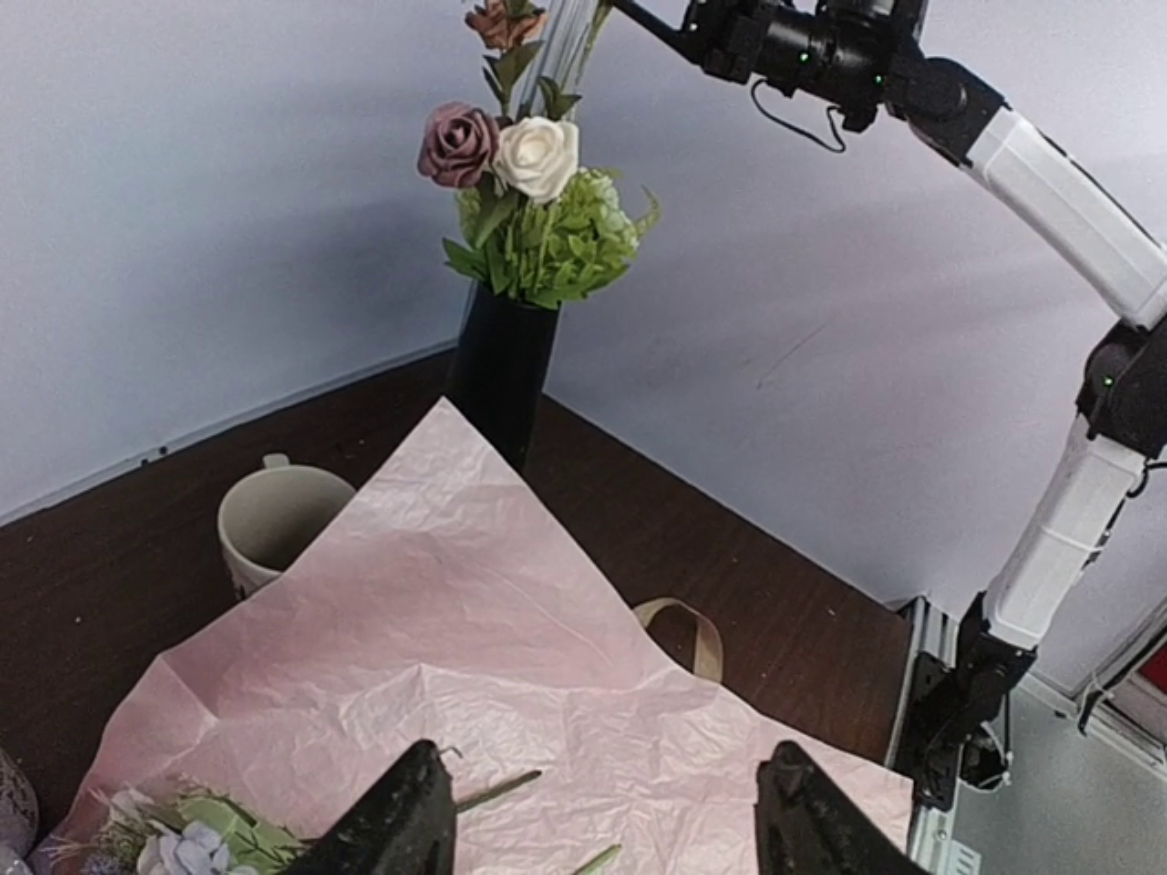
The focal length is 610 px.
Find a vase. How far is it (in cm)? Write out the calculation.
Pixel: (496, 378)
Edge pixels: (453, 365), (543, 388)
Size in pixels = sqrt((543 - 453)^2 + (388 - 365)^2) = 93 px
True size ≈ 8.2 cm
Distance = focal length * true size / size in pixels = 610 * 8.2 / 93 = 53.8 cm
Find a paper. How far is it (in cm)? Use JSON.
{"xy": [447, 618], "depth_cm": 37.4}
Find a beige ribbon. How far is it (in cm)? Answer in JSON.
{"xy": [706, 646], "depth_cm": 52.9}
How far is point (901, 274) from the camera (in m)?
0.588
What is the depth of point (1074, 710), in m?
0.578
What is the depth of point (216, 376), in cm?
54.3
